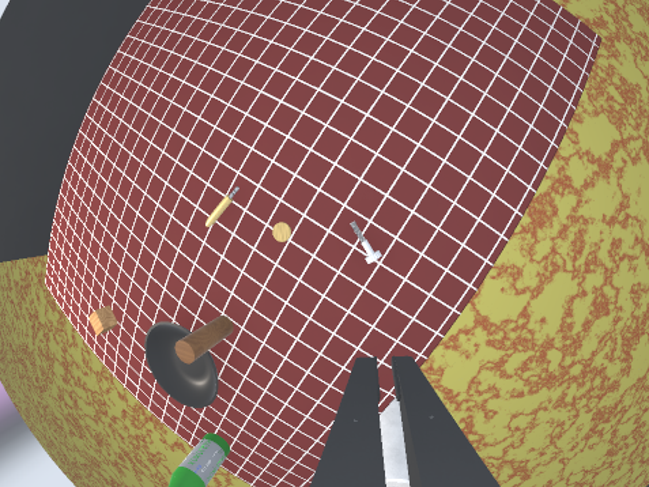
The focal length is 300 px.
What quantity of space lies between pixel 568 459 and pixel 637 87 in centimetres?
166.0

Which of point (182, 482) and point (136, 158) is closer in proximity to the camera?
point (182, 482)

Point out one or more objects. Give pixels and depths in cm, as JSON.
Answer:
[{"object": "bowl", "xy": [176, 373], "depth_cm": 33.1}, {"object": "cylinder", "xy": [203, 339], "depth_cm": 25.6}, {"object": "bolt", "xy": [366, 245], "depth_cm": 25.9}, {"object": "coin", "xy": [282, 231], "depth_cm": 28.4}, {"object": "cube", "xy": [102, 320], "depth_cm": 33.6}, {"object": "plug", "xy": [221, 208], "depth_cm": 29.0}]

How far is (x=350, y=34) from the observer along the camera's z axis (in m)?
0.253

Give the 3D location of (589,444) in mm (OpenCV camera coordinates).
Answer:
(1163, 939, 735)

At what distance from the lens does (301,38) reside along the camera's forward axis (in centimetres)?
26.5

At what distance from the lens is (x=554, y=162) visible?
0.720 metres

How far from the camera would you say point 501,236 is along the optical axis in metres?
0.241

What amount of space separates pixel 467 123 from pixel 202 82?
0.292 m

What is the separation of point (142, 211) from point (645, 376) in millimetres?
1772

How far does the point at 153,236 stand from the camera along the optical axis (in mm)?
325

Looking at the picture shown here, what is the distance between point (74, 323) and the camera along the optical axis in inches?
15.55

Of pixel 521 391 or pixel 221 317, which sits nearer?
pixel 221 317

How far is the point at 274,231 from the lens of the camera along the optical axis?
11.26 inches

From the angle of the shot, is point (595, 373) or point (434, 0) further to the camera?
point (595, 373)

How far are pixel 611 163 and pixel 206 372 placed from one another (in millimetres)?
1258

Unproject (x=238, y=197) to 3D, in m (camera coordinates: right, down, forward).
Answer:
(-0.088, -0.046, 0.294)

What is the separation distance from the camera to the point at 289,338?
0.296 meters
